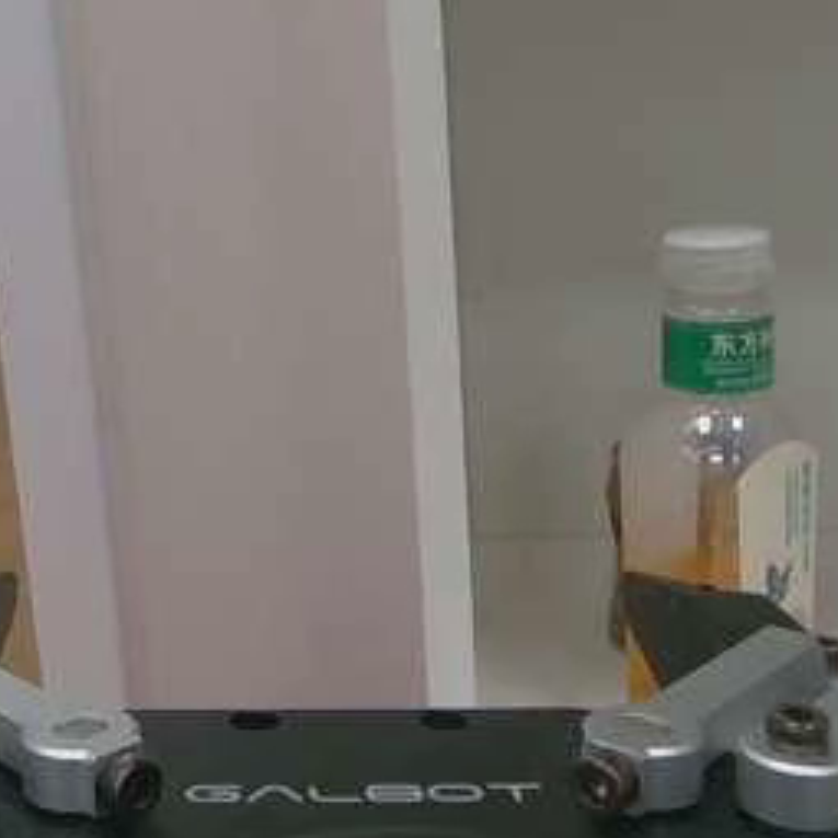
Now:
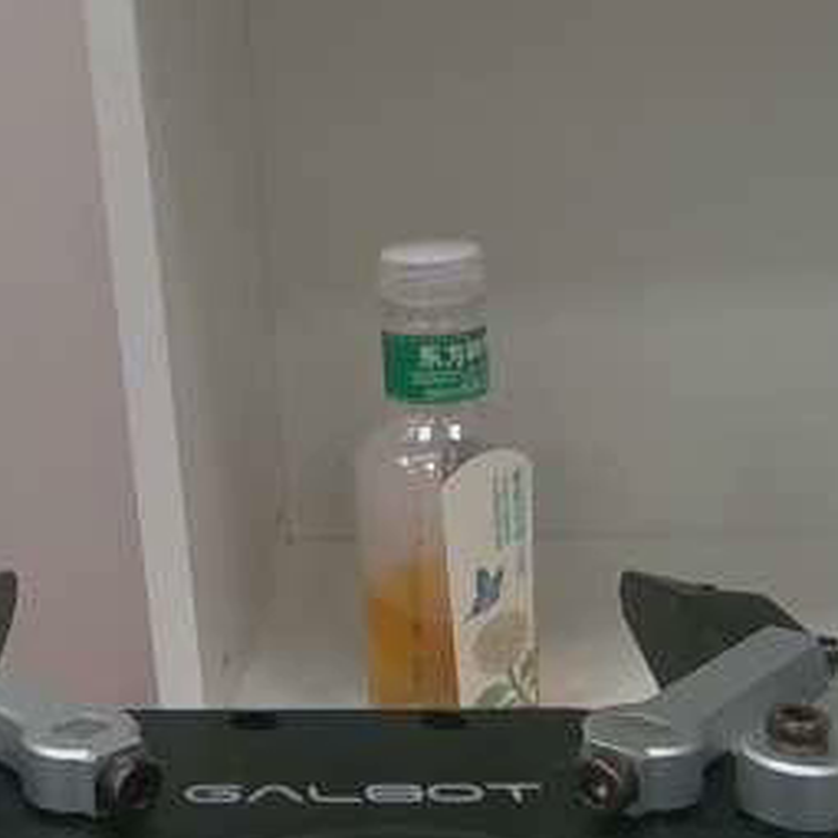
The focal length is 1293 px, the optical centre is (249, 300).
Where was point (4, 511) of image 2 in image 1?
[170, 508]
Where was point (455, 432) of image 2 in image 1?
[738, 423]
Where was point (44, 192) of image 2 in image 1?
[223, 180]
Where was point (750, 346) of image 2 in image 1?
out of view
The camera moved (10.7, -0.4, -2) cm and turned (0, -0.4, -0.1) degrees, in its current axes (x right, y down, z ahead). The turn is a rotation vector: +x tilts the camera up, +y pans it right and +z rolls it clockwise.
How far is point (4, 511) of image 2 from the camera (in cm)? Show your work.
Same point in image 1: (170, 508)
Lens distortion: small
Corrected for the turn = (170, 508) rotated by (0, 0.4, 0.1) degrees = (179, 508)
Parallax in x = 179 − 4 = 175 px
Pixels from centre = 179 − 249 = -70 px
Depth = (focal length × move right − pixels from centre × move ahead) / parallax = (1293 × 10.7 − (-70) × (-2)) / 175 = (13835.1 − 140) / 175 = 13695.1 / 175 = 78.3 cm
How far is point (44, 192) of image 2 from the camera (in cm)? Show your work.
Same point in image 1: (223, 180)
Lens distortion: small
Corrected for the turn = (223, 180) rotated by (0, 0.4, 0.1) degrees = (232, 180)
Parallax in x = 232 − 44 = 188 px
Pixels from centre = 232 − 249 = -17 px
Depth = (focal length × move right − pixels from centre × move ahead) / parallax = (1293 × 10.7 − (-17) × (-2)) / 188 = (13835.1 − 34) / 188 = 13801.1 / 188 = 73.4 cm
